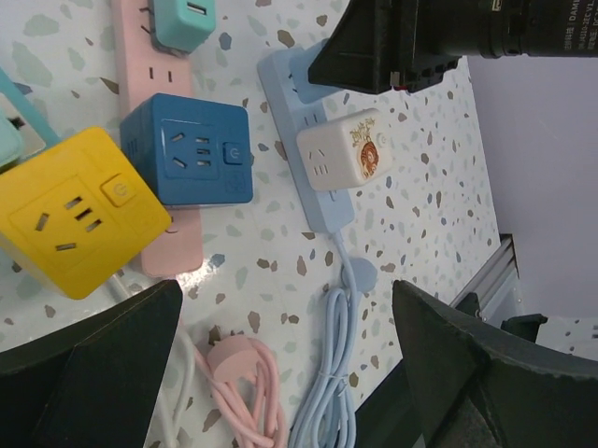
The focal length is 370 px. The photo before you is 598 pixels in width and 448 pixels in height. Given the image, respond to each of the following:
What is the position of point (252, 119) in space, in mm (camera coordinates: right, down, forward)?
(-47, -97, 328)

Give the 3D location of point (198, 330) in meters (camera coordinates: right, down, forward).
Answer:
(-0.085, 0.083, 0.291)

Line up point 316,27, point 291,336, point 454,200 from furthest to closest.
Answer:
point 454,200 > point 316,27 > point 291,336

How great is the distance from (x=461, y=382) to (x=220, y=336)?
9.83 inches

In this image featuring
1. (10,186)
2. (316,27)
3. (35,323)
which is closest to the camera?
(10,186)

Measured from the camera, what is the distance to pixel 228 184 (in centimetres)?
21.2

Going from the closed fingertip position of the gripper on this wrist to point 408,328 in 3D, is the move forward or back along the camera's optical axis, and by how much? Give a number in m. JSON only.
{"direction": "back", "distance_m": 0.023}

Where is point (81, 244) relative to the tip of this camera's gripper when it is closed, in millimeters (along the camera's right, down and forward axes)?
(-90, -17, 10)

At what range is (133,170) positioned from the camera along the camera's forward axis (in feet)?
0.57

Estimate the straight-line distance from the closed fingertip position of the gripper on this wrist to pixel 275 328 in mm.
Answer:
206

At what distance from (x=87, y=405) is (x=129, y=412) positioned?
0.02 metres

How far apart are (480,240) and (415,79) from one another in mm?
482

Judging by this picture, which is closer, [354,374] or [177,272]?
[177,272]

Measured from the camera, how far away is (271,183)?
13.42 inches

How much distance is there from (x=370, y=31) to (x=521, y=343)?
0.746ft

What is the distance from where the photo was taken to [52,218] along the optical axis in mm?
151

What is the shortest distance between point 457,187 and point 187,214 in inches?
18.39

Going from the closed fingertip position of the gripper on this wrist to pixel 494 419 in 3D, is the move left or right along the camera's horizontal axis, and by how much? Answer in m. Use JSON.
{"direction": "right", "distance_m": 0.045}

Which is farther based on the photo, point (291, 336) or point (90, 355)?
point (291, 336)

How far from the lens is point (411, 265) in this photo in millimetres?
493

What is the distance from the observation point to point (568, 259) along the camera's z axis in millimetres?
664

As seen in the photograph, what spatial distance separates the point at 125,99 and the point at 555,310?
818 millimetres

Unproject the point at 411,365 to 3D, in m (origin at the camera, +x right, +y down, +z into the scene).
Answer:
(0.036, 0.047, 0.122)

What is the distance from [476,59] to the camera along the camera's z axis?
24.88 inches

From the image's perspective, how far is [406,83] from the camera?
0.24 metres

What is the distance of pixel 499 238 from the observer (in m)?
0.70

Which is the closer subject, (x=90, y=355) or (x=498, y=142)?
(x=90, y=355)
